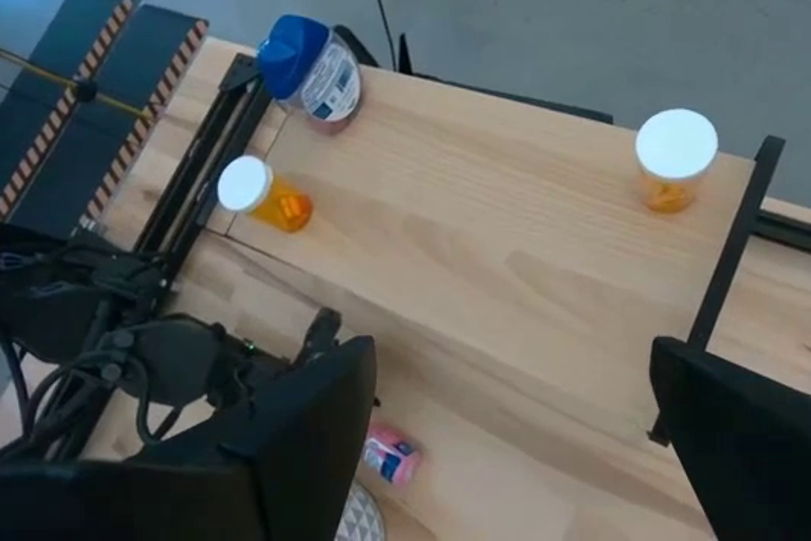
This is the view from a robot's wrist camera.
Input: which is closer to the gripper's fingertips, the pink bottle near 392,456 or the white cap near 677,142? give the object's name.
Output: white cap
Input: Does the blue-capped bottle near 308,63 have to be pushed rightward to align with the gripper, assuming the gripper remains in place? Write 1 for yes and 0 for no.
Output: 1
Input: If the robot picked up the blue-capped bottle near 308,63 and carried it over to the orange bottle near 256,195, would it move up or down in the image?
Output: down
